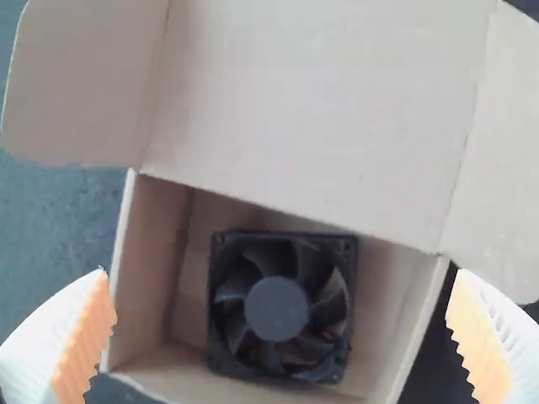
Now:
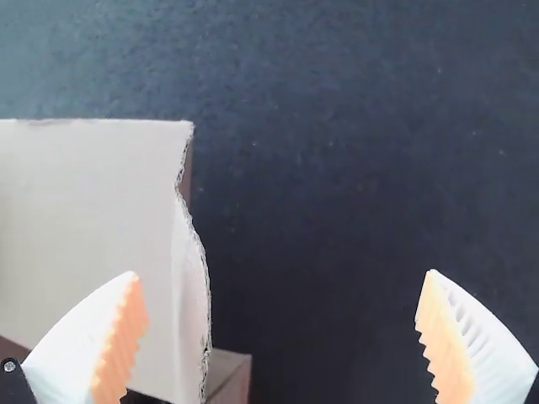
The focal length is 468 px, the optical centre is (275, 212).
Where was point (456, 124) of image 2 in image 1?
out of view
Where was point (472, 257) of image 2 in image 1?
out of view
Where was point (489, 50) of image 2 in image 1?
out of view
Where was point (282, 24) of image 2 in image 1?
out of view
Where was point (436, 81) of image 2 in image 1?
out of view
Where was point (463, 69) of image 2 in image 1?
out of view
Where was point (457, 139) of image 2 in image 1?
out of view
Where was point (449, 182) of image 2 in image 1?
out of view
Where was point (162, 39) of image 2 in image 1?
out of view
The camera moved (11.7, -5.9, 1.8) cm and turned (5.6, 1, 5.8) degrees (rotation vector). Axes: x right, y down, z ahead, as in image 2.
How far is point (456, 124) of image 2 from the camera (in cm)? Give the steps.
Match in image 1: out of view, so can't triangulate
Estimated depth ≈ 25.6 cm
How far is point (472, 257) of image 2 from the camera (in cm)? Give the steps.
Match in image 1: out of view, so can't triangulate
Estimated depth ≈ 25.2 cm
